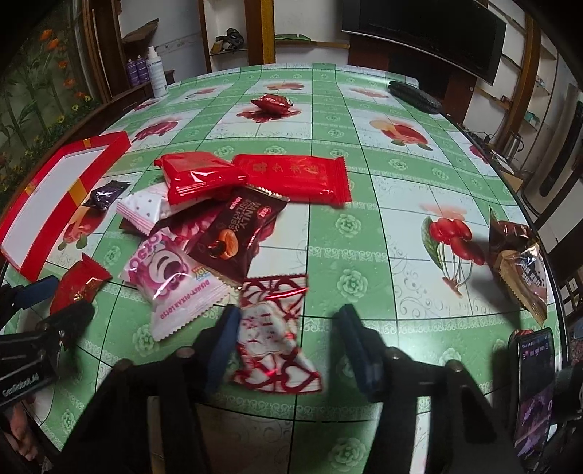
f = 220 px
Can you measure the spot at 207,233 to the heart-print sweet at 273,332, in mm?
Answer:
84 millimeters.
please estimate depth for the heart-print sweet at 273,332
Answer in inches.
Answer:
4.4 inches.
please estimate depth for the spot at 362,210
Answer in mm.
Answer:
173 millimeters.
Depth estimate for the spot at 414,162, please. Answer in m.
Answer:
0.219 meters.
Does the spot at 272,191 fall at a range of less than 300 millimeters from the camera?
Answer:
Yes.
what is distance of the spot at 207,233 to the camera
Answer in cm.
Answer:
15.1 centimeters.
